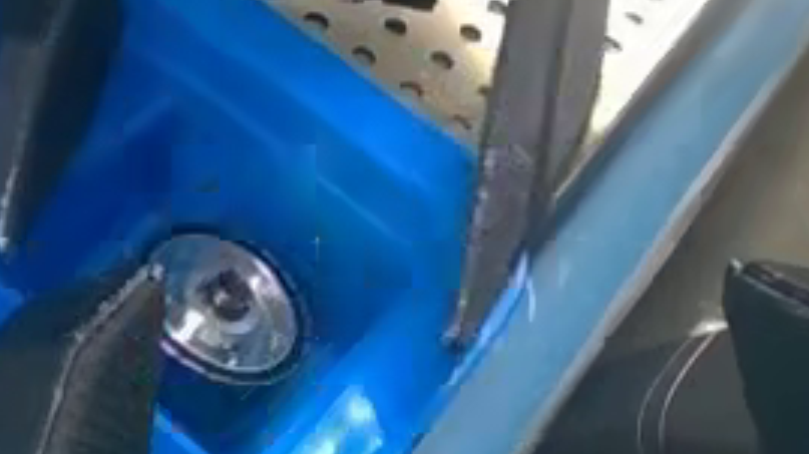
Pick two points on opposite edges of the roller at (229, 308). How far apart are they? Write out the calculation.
Physical size ≈ 2.7 cm
Endpoints: (220, 240), (239, 383)
Apparent size = √((239 − 220)² + (383 − 240)²) = 144 px
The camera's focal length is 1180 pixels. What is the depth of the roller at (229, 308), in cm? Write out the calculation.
Distance = focal length × physical size / apparent size = 1180 × 2.7 / 144 = 22.1 cm
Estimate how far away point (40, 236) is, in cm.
20.7
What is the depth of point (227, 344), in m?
0.21
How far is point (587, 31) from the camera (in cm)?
18.3
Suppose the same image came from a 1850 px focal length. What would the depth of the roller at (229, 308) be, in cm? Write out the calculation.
Distance = focal length × physical size / apparent size = 1850 × 2.7 / 144 = 34.7 cm
